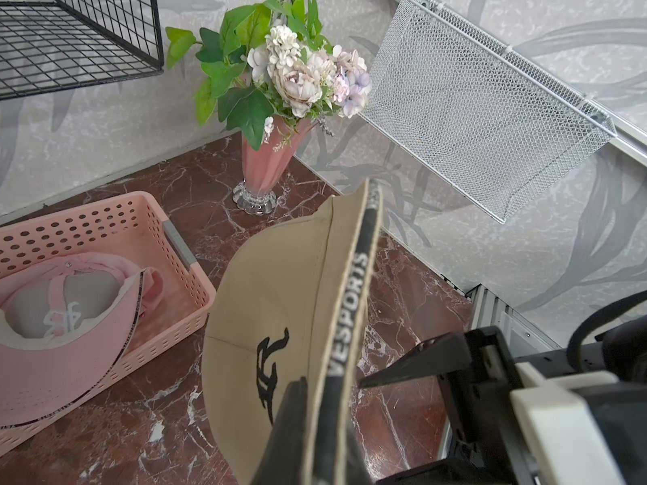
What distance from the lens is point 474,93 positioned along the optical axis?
20.28 inches

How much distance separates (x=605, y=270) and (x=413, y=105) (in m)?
0.48

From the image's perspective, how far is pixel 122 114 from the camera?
1.554 ft

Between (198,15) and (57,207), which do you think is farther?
(198,15)

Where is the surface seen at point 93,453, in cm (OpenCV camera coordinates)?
(-25.6, 21.9, 29.1)

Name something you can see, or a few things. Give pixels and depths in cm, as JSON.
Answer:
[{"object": "pink perforated basket", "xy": [51, 227], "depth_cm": 34.1}]

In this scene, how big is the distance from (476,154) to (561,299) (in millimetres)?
361

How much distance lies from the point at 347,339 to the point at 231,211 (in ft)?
1.71

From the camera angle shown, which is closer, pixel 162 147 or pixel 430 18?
pixel 430 18

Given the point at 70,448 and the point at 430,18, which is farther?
the point at 430,18

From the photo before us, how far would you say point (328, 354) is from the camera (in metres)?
0.07

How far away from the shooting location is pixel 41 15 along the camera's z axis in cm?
26.2

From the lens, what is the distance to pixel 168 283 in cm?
41.5

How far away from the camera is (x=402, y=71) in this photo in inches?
22.05

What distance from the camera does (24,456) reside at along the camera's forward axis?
0.885 ft

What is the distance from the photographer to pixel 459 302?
2.107ft

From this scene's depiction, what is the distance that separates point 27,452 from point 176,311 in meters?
0.19

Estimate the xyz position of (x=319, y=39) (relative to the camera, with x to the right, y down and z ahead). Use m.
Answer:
(-0.008, -0.275, 0.393)
